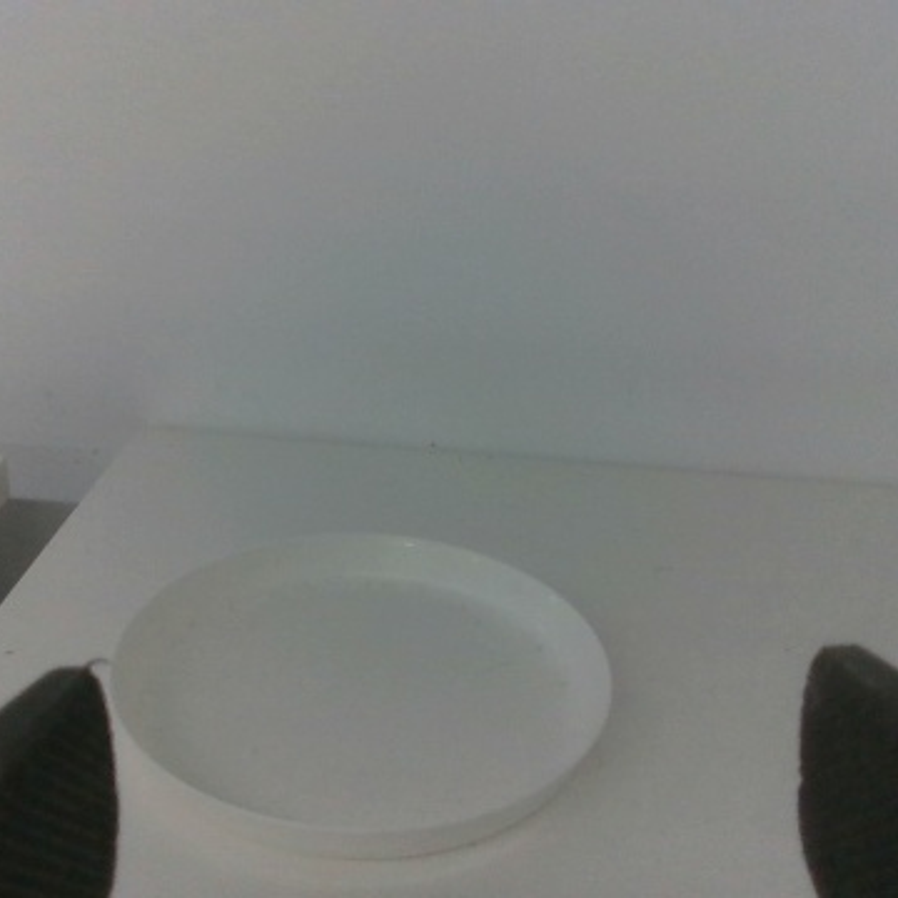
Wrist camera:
(1) What depth does the camera see the white bowl near (360, 687) at? Measure in cm. Write numbers in words.
Solution: Forty-three centimetres.
(2) is the gripper right of the white bowl near (360, 687)
Solution: Yes.
